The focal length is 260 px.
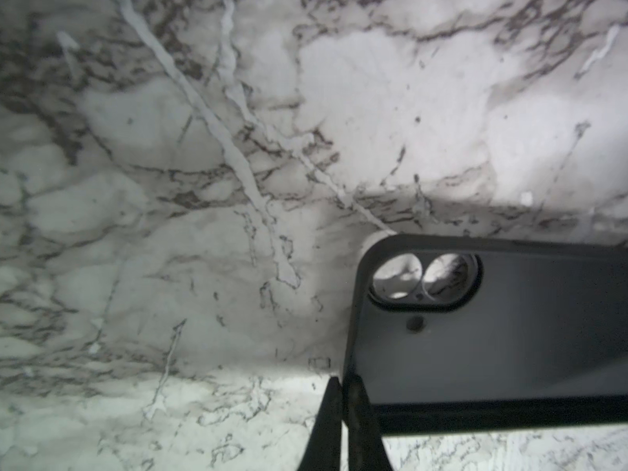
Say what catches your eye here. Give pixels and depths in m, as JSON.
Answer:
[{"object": "black phone case", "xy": [525, 334], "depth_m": 0.096}]

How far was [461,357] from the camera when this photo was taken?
0.099 metres

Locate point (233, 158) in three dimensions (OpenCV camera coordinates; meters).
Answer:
(-0.023, -0.021, 0.081)

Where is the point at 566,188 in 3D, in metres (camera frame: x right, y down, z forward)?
(0.087, -0.015, 0.082)

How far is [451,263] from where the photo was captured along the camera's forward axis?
0.089 meters

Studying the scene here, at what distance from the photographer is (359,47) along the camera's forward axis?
0.073 m

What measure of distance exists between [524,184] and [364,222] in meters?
0.056

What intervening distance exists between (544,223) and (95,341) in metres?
0.161

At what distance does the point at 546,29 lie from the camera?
0.070m

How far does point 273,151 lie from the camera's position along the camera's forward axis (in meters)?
0.080

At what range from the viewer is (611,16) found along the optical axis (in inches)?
2.70

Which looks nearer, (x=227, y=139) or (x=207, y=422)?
(x=227, y=139)

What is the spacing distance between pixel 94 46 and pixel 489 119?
0.360 feet

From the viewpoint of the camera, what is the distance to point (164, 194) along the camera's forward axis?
8.4cm

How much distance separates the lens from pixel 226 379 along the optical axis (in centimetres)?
10.3

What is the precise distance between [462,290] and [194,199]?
96mm

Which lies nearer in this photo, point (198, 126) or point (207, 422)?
point (198, 126)
